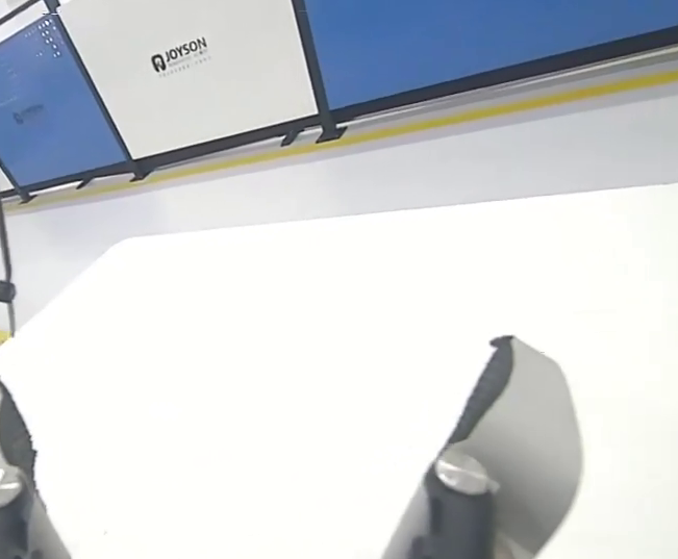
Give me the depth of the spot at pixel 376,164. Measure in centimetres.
Estimated at 205 cm.
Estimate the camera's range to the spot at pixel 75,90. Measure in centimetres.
Approximately 265 cm.
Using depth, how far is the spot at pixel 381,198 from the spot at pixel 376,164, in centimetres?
About 25 cm, straight-line.
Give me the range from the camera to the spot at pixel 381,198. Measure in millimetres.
The camera is 1858 mm from the spot at pixel 381,198.
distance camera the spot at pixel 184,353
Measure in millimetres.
Maybe 397 mm.
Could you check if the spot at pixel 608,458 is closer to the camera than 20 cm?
no
